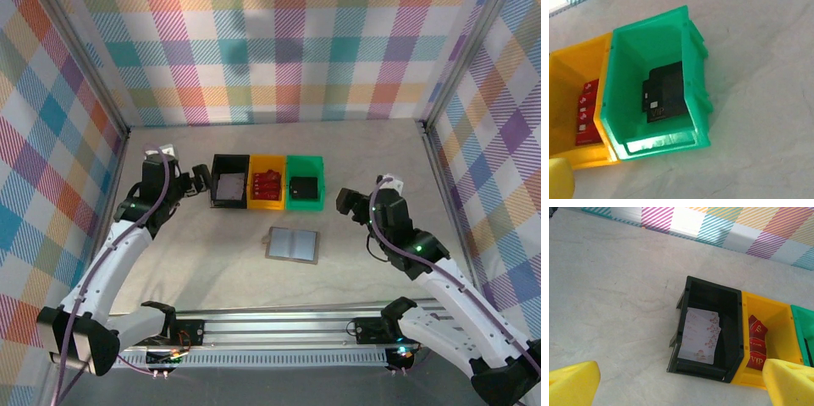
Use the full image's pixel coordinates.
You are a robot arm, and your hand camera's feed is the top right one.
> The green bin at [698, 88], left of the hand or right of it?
With respect to the fingers, the green bin at [698, 88] is located on the left.
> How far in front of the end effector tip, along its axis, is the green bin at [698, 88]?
The approach depth from the fingertips to the green bin at [698, 88] is about 0.21 m.
